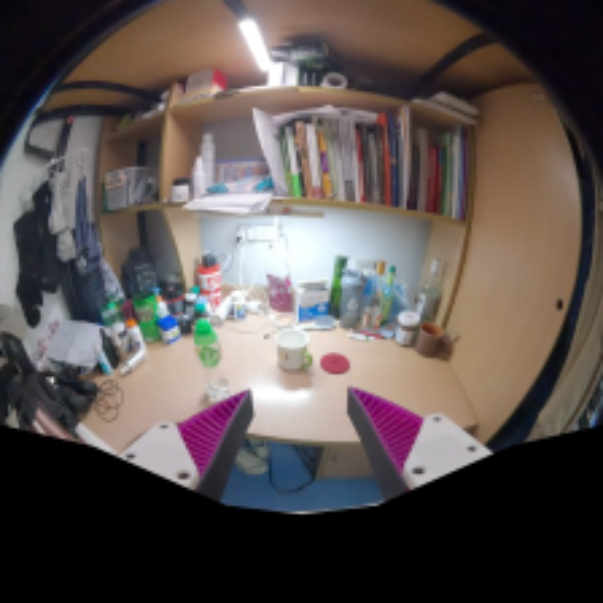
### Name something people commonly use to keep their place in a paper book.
A bookmark

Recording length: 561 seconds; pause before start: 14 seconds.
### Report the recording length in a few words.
561 seconds

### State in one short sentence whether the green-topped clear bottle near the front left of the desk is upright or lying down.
The bottle is standing upright.

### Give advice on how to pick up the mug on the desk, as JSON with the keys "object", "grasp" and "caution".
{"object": "mug", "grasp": "hold it by the handle or gently around the sides", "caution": "keep it level in case there is liquid inside"}

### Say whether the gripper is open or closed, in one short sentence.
The gripper is open.

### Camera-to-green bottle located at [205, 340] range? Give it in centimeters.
around 45.9 cm

